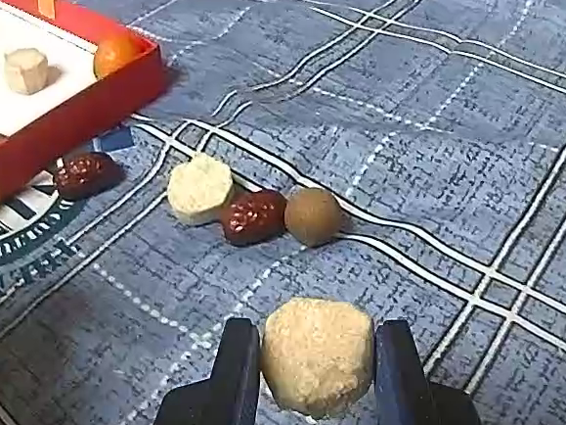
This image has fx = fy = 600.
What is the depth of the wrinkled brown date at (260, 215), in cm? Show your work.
Physical size ~ 2.5 cm
Opposite edges: (222, 225), (285, 209)
Size in pixels = sqrt((285 - 222)**2 + (225 - 209)**2) = 65 px
Depth = focal length * physical size / size in pixels = 600 * 2.5 / 65 = 23.1 cm
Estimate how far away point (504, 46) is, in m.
0.330
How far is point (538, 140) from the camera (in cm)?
26.8
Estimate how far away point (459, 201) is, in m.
0.245
